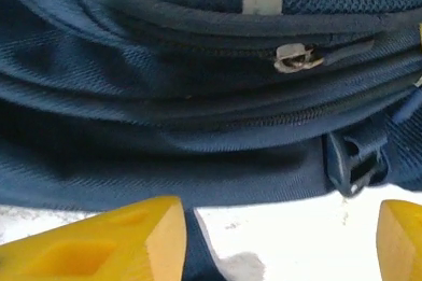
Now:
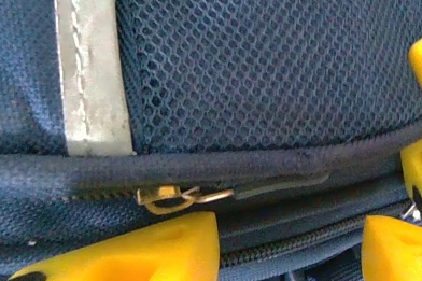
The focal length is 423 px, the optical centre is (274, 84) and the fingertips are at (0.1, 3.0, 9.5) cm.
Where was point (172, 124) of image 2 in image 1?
out of view
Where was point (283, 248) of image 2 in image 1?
[340, 106]
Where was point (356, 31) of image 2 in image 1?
out of view
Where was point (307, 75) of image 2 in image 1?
out of view
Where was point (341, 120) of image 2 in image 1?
out of view
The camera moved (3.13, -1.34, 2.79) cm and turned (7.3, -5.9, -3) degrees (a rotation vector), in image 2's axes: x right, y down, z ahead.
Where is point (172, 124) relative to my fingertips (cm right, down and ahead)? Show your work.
Match in image 1: out of view, so can't triangulate
Depth by eye ≈ 6.6 cm
Right of the camera = (x - centre x) × depth / focal length = (172 - 274) × 6.6 / 423 = -1.6 cm
Down from the camera = (y - centre y) × depth / focal length = (124 - 84) × 6.6 / 423 = 0.6 cm
Offset = (right, down, depth) - fingertips = (-1.6, 0.6, 6.6) - (0.1, 3.0, 9.5) = (-1.7, -2.4, -2.9) cm
Between the fingers? no
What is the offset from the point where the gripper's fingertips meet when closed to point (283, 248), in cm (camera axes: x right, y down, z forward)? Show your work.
Match in image 1: (340, 106)
Lens distortion: small
Without the rotation = (340, 106) rotated by (-7.3, 5.9, 3) degrees = (384, 167)
Parallax in x = 384 - 283 = 101 px
Pixels from centre = 384 - 274 = 110 px
Depth = (focal length × move right - pixels from centre × move ahead) / parallax = (423 × 3.13 - 110 × 2.79) / 101 = (1323.99 - 306.9) / 101 = 1017.09 / 101 = 10.1 cm
Right of the camera = (x - centre x) × depth / focal length = (283 - 274) × 10.1 / 423 = 0.2 cm
Down from the camera = (y - centre y) × depth / focal length = (248 - 84) × 10.1 / 423 = 3.9 cm
Offset = (right, down, depth) - fingertips = (0.2, 3.9, 10.1) - (0.1, 3.0, 9.5) = (0.1, 0.9, 0.6) cm
Between the fingers? maybe
